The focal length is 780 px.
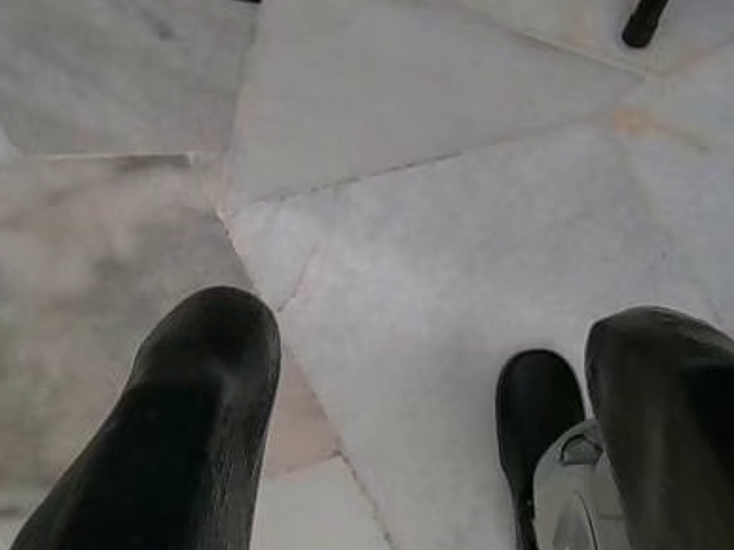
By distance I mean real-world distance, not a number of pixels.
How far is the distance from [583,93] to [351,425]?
341mm

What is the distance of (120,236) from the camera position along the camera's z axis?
0.686 m

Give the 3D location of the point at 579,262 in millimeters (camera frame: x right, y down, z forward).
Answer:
(177, -10, 638)

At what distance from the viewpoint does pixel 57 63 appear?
0.712 meters

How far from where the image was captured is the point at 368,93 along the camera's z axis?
0.672m

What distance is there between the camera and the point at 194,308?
0.094 metres

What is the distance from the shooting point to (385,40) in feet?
2.215

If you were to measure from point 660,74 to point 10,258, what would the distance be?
590mm

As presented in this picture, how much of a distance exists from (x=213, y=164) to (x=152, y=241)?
87 mm

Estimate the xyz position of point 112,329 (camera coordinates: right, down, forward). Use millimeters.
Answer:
(-222, 48, 678)

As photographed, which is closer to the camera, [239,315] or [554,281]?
[239,315]

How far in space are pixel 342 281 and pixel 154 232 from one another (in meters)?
0.173

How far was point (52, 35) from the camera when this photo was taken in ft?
2.348

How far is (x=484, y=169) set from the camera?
654 mm

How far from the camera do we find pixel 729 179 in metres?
0.632

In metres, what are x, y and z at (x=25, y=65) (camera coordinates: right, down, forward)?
(-0.313, -0.192, 0.716)

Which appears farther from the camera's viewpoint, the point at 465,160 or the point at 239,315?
the point at 465,160

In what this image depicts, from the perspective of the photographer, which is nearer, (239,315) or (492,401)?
(239,315)

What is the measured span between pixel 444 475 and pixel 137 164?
38.1 centimetres

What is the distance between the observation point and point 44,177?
0.702 m

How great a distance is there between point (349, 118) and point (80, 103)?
247 mm
